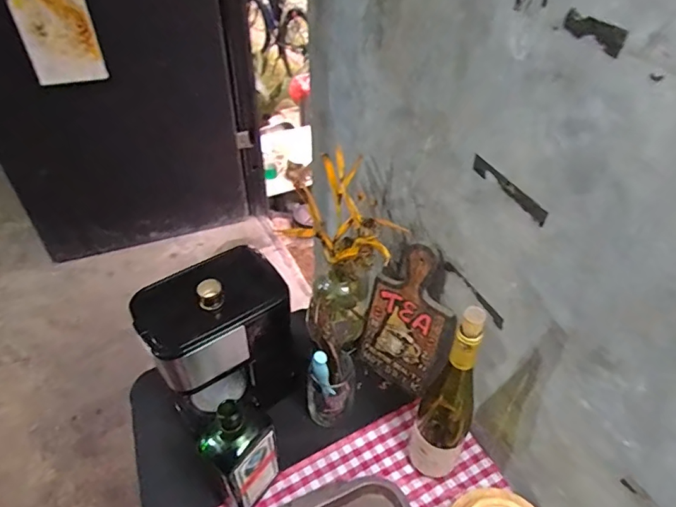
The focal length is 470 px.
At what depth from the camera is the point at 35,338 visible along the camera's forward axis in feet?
5.793

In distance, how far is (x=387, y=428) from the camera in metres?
0.793

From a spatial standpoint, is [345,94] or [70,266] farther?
[70,266]

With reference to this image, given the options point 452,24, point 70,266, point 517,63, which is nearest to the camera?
point 517,63

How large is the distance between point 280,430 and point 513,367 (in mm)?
410

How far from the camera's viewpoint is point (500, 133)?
20.34 inches

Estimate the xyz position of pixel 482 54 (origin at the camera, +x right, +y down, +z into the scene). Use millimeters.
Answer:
(160, -221, 511)

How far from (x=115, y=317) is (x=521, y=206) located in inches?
67.59

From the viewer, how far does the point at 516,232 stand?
21.47 inches

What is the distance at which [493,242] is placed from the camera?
0.586 m

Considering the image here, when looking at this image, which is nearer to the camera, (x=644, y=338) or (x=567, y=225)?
(x=644, y=338)

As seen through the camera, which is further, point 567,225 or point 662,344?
point 567,225

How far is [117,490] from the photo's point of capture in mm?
1390

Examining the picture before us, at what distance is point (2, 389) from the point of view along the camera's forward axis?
1.654 metres

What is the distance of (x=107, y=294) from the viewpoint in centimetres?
191.8

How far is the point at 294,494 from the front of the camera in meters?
0.712

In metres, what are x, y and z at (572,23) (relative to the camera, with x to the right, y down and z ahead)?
(0.204, -0.200, 0.398)

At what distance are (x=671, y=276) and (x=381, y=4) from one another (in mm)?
509

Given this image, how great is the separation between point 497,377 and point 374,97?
473 millimetres

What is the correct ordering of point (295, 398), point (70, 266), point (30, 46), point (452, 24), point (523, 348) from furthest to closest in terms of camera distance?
1. point (70, 266)
2. point (30, 46)
3. point (295, 398)
4. point (523, 348)
5. point (452, 24)

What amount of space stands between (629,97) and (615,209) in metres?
0.097

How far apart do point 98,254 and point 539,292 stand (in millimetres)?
2048

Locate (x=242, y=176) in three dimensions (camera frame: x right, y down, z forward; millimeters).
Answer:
(-458, -371, 2265)
